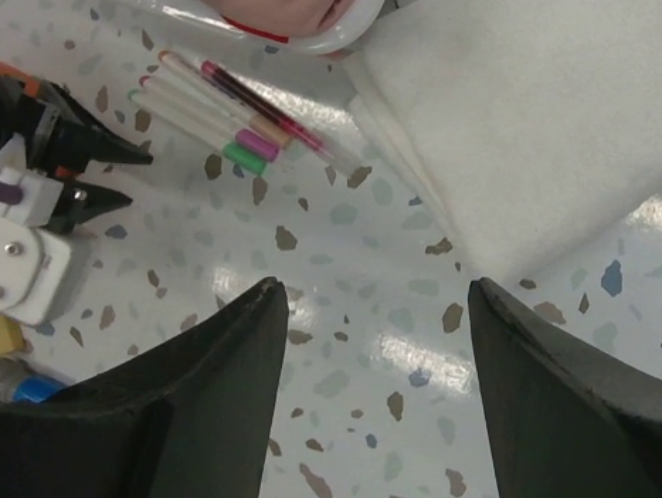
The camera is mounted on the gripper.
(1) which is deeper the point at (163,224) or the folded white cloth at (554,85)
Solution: The point at (163,224).
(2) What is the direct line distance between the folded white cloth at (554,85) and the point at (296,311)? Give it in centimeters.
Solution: 22.6 centimeters.
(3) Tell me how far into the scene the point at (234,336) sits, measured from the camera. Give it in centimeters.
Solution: 10.5 centimeters.
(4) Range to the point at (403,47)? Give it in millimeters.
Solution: 334 millimeters.
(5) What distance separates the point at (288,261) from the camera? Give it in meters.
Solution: 0.401 meters.
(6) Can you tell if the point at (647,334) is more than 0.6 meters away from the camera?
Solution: No.
